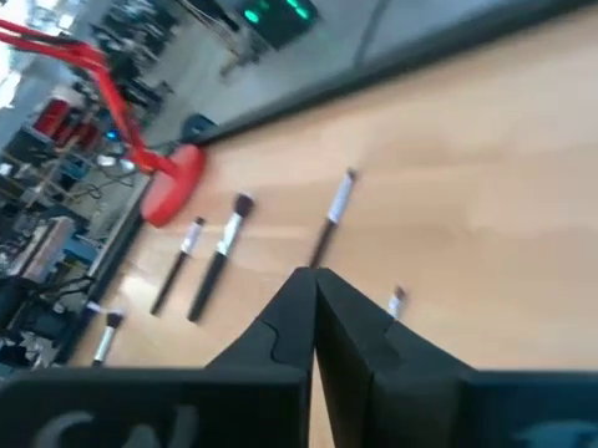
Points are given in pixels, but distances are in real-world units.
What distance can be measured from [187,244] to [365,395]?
487mm

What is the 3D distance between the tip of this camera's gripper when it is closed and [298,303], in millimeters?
27

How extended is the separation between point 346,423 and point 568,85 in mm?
263

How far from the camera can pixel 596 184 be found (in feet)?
0.69

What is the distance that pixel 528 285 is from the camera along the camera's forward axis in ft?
0.67

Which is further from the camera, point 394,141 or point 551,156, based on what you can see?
point 394,141

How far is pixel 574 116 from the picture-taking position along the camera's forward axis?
9.38 inches

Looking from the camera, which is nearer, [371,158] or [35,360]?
[371,158]

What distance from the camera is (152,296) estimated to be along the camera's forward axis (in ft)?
1.71

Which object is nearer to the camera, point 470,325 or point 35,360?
point 470,325

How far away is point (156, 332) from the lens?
18.03 inches

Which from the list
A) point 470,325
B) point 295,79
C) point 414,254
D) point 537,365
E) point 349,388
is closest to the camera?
point 349,388

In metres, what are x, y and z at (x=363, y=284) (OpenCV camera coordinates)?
(0.043, 0.041, 0.279)

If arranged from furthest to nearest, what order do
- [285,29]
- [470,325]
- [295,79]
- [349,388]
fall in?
[285,29] > [295,79] > [470,325] > [349,388]

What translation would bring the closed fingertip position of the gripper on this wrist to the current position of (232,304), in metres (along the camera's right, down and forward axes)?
(-0.067, 0.056, 0.268)

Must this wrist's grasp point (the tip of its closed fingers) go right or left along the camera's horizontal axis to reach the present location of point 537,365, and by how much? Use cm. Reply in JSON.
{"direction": "right", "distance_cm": 10.0}

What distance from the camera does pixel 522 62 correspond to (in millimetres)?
288

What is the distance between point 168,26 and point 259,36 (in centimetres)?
113.0

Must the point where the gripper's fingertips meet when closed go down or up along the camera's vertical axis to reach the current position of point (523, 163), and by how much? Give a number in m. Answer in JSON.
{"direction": "up", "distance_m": 0.054}

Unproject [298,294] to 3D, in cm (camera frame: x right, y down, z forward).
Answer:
(0.0, 1.5, 8.7)

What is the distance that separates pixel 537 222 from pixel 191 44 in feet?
15.90

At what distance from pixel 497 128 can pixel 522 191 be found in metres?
0.06

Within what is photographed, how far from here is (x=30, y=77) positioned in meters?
3.45

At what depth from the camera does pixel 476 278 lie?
0.739 ft

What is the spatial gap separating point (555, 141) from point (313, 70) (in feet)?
9.47

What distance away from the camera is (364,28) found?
2693 mm

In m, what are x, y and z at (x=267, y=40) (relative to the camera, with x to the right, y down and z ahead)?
(-0.303, -1.732, 3.811)
